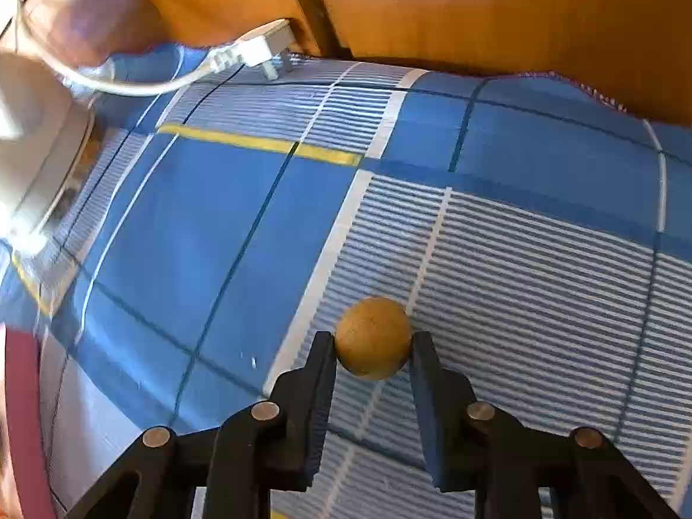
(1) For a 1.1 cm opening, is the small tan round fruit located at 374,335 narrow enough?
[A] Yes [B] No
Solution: [B]
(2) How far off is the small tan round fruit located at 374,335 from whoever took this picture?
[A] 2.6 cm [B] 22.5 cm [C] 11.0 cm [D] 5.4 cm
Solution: [C]
